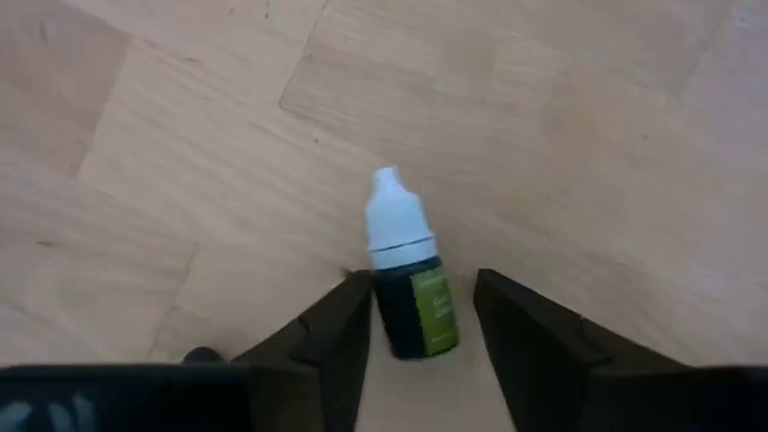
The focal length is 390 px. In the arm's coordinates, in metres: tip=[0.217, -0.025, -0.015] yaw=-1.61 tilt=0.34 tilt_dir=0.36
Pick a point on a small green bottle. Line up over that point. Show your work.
Small green bottle: at (406, 275)
Going straight down, the gripper lands at: (423, 283)
Error right in the picture: about -0.004 m
Error up in the picture: about 0.005 m
Picture right, in the arm's axes = (cos(yaw), sin(yaw)) = (cos(-1.61), sin(-1.61)) = (-0.039, -0.999)
Picture up, in the arm's axes = (-sin(yaw), cos(yaw)) = (0.999, -0.039)
Move = error right * picture right + error up * picture up = -0.004 * (-0.039, -0.999) + 0.005 * (0.999, -0.039) = (0.005, 0.004) m
New position = tip + move = (0.217, -0.025) + (0.005, 0.004) = (0.222, -0.021) m
Length of the move = sqrt(0.005^2 + 0.004^2) = 0.006 m
Lined up before moving (within 0.02 m)? 0.006 < 0.02, so yes
